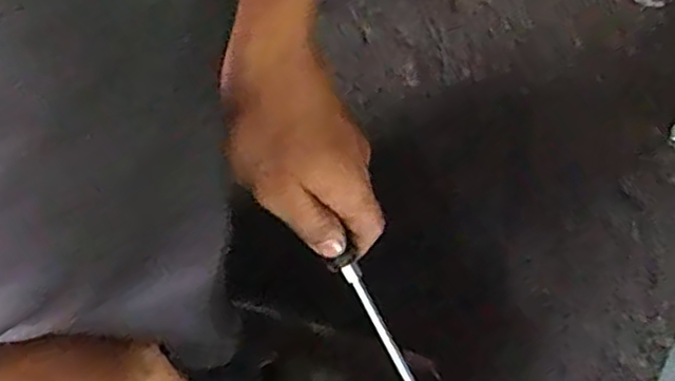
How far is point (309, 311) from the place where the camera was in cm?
52.8

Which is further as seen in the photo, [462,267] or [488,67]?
[488,67]

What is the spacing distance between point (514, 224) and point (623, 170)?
0.346 ft

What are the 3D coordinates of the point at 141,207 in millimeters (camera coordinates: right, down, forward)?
(-51, 4, 183)

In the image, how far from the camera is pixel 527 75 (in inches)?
25.53

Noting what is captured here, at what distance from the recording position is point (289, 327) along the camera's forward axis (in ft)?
1.71

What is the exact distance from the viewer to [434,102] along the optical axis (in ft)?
2.12

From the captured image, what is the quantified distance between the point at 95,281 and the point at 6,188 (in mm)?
85

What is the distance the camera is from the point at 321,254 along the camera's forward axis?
0.44 m

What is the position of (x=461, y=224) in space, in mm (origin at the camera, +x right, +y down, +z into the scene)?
(106, 28, 593)

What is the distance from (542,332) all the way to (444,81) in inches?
9.84

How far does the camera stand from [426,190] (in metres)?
0.61

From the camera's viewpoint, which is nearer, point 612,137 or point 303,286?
point 303,286

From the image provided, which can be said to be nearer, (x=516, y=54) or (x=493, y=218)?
(x=493, y=218)

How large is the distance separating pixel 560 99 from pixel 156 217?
1.692 feet

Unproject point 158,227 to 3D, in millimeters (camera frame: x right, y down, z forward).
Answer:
(-52, 11, 206)

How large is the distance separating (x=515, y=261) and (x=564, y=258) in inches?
1.60

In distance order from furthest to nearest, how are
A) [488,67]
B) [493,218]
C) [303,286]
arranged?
[488,67]
[493,218]
[303,286]

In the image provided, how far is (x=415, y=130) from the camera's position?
0.63 meters

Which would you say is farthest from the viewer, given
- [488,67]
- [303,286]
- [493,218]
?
[488,67]

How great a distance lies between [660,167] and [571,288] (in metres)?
0.14

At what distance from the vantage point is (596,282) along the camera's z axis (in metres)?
0.56

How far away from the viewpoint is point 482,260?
57.5cm
